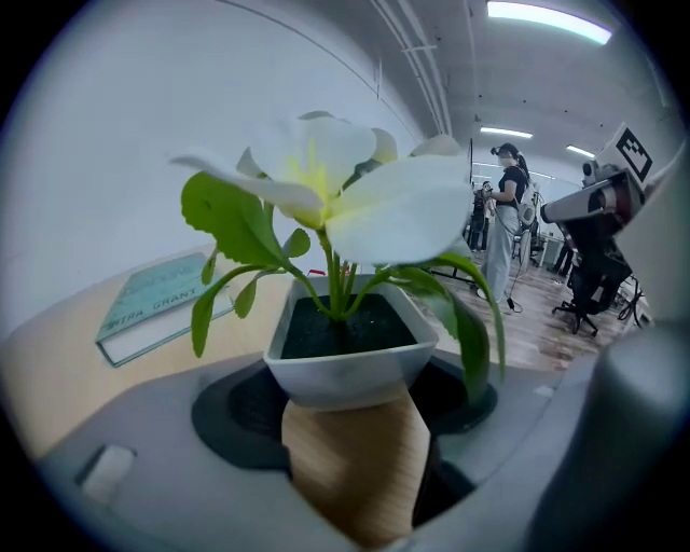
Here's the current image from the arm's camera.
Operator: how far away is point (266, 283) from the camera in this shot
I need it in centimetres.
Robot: Roughly 23.2cm
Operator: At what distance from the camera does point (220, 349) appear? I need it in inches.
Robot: Roughly 4.5in
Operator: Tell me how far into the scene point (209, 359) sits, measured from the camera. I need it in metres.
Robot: Roughly 0.101m
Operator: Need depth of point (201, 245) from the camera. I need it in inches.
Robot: Roughly 19.8in
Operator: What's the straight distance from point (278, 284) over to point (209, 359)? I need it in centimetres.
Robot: Roughly 14.2cm
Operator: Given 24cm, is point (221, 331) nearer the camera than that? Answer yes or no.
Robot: Yes
